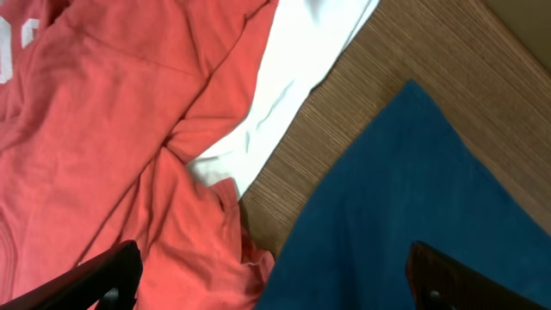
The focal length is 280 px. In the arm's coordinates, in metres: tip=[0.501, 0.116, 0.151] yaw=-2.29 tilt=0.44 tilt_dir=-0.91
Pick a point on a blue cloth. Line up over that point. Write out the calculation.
Blue cloth: at (406, 190)
Where the gripper would land: (258, 187)
Error right in the picture ≈ 0.142 m
Error up in the picture ≈ -0.003 m
Picture right, in the arm's axes = (cos(yaw), sin(yaw)) = (cos(-2.29), sin(-2.29)) = (-0.659, -0.752)
Picture up, in the arm's axes = (-sin(yaw), cos(yaw)) = (0.752, -0.659)
Move = error right × picture right + error up × picture up = 0.142 × (-0.659, -0.752) + (-0.003) × (0.752, -0.659) = (-0.096, -0.105) m
Goal = tip + move = (0.501, 0.116) + (-0.096, -0.105) = (0.405, 0.011) m
Distance to move = √((-0.096)² + (-0.105)²) = 0.142 m
Lined up before the move (within 0.02 m)? 0.142 ≥ 0.02, so no
